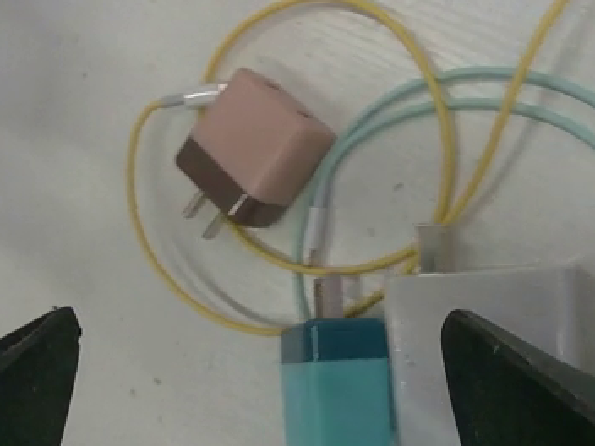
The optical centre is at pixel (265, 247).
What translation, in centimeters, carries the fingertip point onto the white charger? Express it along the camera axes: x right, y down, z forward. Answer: [7.5, -0.3, 3.4]
